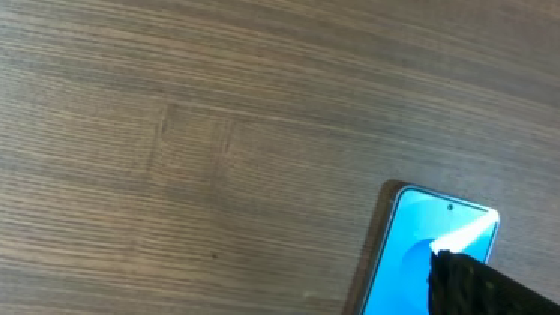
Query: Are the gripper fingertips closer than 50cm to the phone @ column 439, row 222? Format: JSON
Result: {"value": true}
